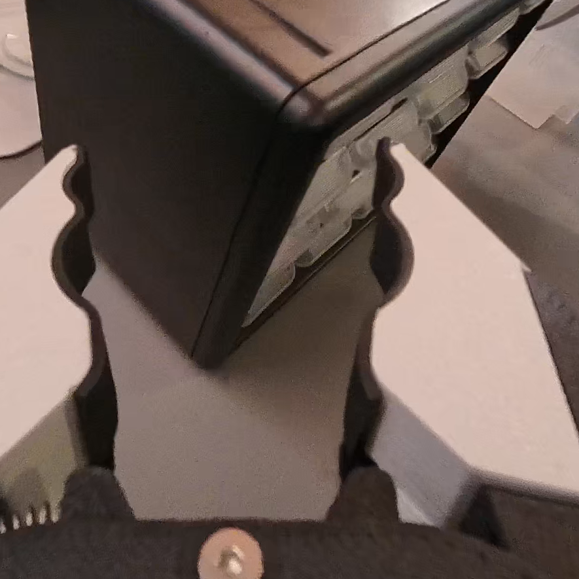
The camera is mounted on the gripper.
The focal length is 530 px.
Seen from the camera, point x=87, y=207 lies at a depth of 5 in.
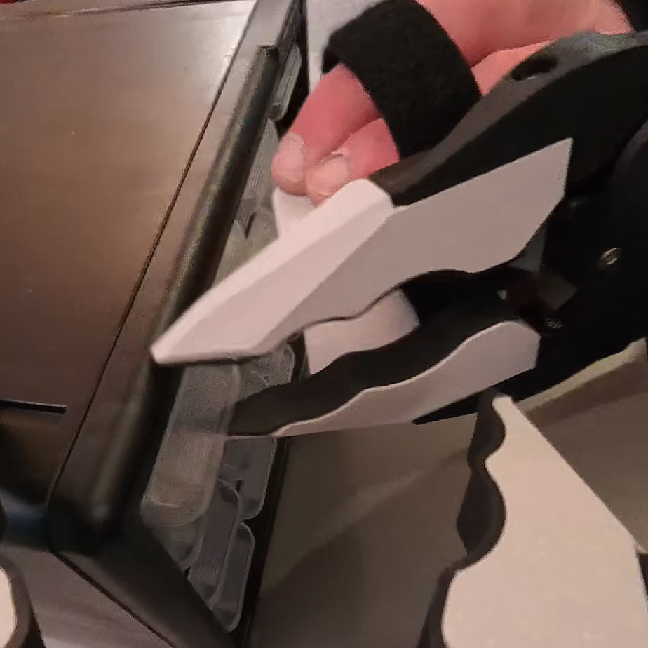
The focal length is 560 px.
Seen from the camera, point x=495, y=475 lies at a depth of 4 in.
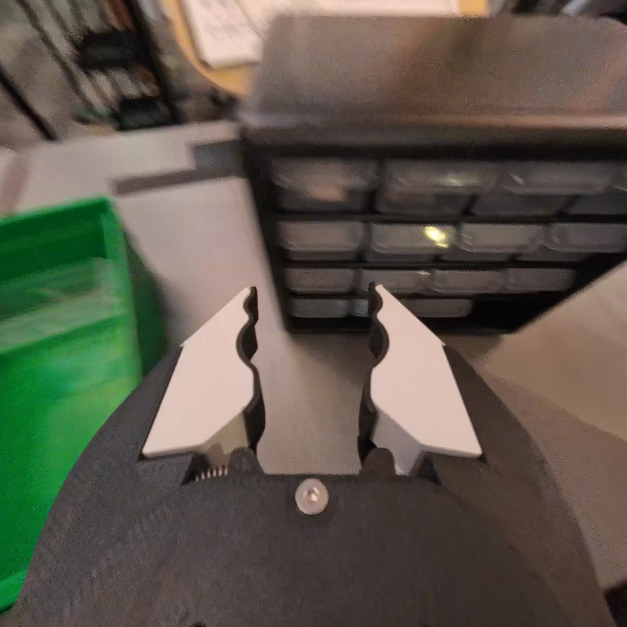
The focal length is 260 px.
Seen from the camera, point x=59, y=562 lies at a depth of 2 in.
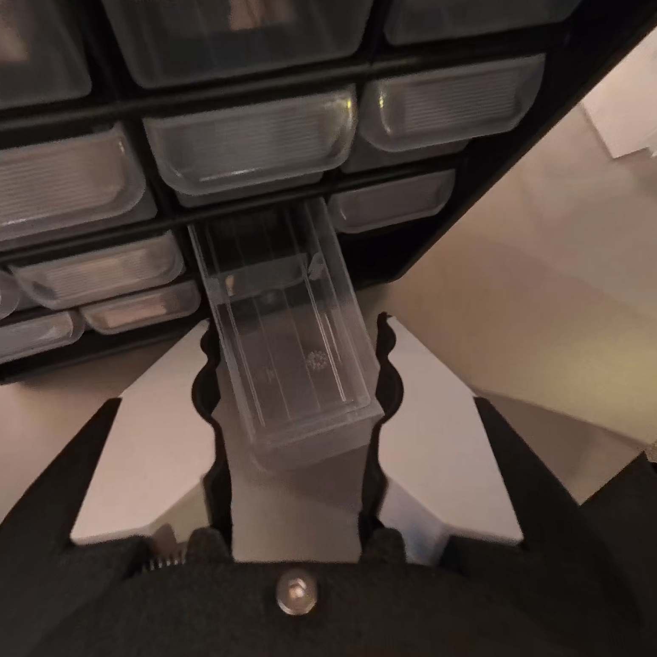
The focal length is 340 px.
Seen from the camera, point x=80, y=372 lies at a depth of 8 in.
